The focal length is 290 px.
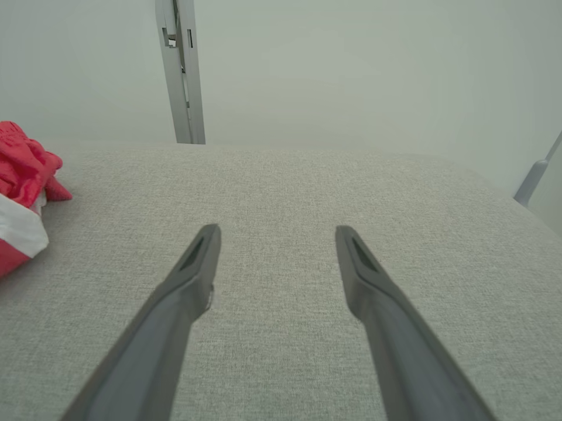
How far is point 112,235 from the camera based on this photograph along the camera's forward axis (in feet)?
0.816

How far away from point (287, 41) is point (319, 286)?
22.89 inches

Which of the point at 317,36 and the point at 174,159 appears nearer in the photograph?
the point at 174,159

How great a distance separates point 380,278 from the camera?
0.270 feet

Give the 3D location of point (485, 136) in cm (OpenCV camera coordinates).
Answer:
(53.0, -19.3, 76.6)

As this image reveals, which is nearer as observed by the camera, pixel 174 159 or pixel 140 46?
pixel 174 159

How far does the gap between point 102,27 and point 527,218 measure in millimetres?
814

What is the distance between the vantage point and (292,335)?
193mm

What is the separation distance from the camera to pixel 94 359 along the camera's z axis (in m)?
0.171

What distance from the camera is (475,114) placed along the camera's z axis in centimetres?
73.1

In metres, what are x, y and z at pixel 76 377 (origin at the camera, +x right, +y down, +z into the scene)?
(-0.121, 0.099, 0.162)

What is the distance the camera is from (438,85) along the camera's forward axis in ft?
2.260

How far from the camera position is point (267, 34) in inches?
24.14

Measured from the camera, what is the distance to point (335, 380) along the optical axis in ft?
0.574

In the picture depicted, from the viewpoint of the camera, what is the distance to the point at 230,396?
16.3 centimetres

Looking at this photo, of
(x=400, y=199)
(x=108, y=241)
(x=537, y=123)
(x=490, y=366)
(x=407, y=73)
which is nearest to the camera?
(x=490, y=366)

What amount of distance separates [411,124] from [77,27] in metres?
0.798

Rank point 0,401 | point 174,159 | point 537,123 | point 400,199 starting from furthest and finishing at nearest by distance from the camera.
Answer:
point 537,123 → point 174,159 → point 400,199 → point 0,401

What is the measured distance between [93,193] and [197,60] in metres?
0.466

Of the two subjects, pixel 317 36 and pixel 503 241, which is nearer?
pixel 503 241

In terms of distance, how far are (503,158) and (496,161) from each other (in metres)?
0.019

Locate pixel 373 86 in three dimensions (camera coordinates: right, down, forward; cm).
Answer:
(21.7, -29.0, 68.4)

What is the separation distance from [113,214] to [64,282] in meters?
0.082
